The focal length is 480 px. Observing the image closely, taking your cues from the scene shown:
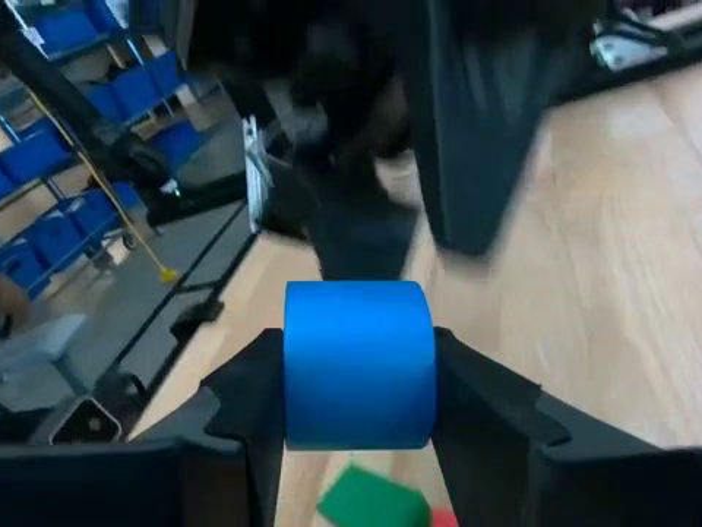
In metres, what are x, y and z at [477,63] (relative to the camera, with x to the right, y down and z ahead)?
(0.030, -0.048, 0.117)

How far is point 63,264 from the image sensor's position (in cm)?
306.3

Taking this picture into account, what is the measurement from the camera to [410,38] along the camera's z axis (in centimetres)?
11.6

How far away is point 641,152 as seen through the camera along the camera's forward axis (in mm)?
399

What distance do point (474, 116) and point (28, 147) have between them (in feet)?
11.89

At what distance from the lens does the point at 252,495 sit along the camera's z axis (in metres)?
0.06

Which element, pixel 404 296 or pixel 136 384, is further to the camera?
pixel 136 384

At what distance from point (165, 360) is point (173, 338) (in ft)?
0.11

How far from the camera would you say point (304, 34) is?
0.16 m

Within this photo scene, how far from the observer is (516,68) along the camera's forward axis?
120mm

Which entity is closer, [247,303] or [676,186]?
[676,186]

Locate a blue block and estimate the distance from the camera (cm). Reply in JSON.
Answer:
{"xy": [359, 359], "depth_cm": 9.4}

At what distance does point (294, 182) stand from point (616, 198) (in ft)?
0.94

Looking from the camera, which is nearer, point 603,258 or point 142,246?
point 603,258

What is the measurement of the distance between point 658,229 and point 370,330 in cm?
29.8

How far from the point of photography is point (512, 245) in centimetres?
36.7

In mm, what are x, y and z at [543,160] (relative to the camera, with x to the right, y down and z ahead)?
(176, -95, 451)

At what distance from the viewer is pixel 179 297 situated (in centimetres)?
249.7
